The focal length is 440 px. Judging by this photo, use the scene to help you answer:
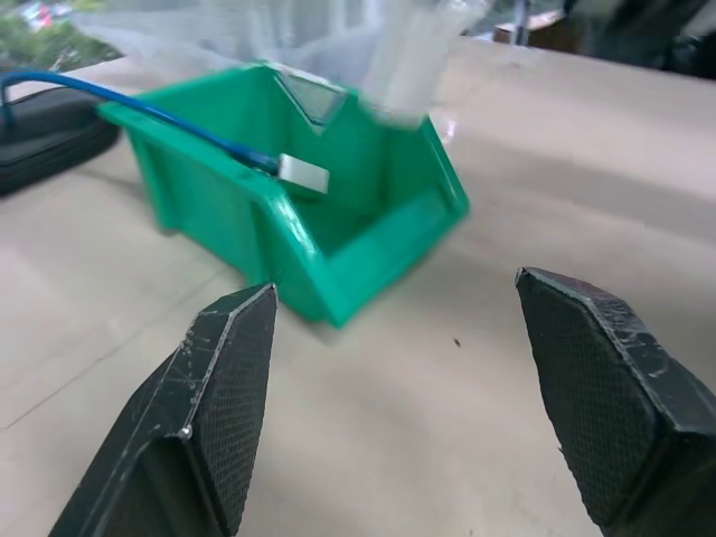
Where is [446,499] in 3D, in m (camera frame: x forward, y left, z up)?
(0.156, -0.032, -0.082)

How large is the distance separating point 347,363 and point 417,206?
0.096 meters

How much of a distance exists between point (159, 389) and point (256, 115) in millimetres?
273

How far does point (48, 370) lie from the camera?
20.7cm

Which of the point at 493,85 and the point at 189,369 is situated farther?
the point at 493,85

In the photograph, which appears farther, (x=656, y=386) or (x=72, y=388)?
(x=72, y=388)

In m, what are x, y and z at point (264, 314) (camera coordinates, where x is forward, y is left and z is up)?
(0.089, 0.019, -0.009)

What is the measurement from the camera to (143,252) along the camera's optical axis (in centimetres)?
27.2

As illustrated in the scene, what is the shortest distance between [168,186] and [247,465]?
221 millimetres

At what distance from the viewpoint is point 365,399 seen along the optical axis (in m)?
0.188

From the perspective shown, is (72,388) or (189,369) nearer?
(189,369)

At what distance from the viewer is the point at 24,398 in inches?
7.69

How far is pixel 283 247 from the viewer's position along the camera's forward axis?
0.207m

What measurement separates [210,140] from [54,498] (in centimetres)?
17.0

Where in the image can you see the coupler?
(301,173)

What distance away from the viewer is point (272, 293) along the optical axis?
9.8 centimetres

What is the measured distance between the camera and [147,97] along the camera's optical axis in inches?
9.74

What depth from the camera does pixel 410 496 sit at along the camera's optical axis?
158mm
